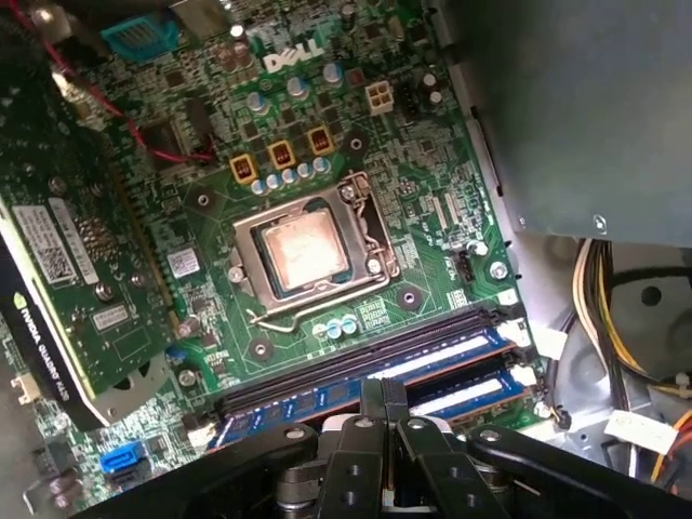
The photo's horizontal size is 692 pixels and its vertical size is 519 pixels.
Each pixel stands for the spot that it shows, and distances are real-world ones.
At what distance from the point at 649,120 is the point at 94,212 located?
0.600 ft

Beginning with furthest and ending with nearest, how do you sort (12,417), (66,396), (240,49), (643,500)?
(12,417), (240,49), (66,396), (643,500)

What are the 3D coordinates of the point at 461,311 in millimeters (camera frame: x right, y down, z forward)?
(53, 22, 198)

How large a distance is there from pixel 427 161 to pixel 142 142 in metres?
0.131

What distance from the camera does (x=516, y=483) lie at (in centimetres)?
10.2

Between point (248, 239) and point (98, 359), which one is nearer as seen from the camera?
point (98, 359)

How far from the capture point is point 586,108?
0.119m

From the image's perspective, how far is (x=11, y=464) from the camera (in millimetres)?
197

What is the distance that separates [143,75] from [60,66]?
3.4 centimetres

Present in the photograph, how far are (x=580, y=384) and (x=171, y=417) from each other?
0.207 metres

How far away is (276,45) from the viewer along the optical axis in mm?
191

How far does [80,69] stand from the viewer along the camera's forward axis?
0.629ft

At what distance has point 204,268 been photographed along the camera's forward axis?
0.662ft

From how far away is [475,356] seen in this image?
17.4 cm

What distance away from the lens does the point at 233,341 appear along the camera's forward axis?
20.5 centimetres

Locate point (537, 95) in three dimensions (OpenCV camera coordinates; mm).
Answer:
(64, -56, 142)

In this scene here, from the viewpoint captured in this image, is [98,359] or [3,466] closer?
[98,359]

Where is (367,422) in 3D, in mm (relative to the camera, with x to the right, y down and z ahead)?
(6, 47, 126)

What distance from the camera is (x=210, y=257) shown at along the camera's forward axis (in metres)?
0.201

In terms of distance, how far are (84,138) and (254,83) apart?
0.076 metres

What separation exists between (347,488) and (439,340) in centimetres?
12.1

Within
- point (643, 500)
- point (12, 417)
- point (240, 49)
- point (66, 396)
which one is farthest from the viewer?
point (12, 417)

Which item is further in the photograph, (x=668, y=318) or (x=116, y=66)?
(x=668, y=318)
